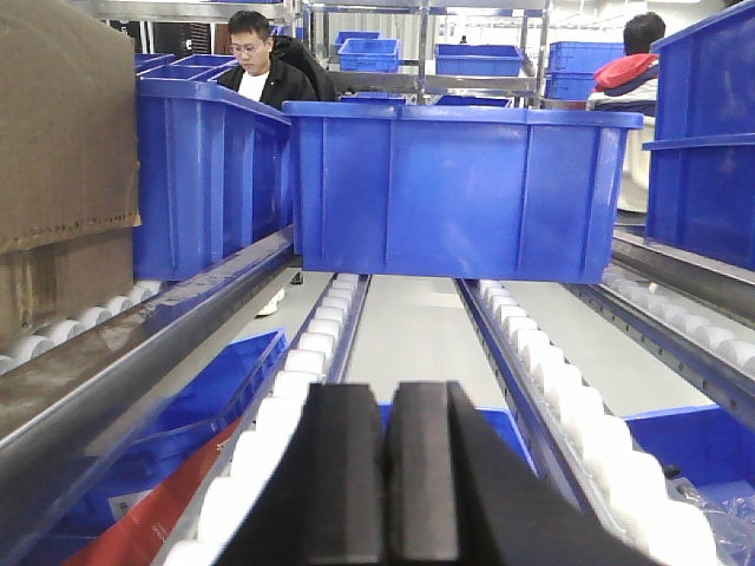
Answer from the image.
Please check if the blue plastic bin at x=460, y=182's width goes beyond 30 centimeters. No
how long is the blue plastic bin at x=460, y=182 Approximately 31.9 centimeters
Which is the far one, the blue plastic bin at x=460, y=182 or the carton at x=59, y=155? The blue plastic bin
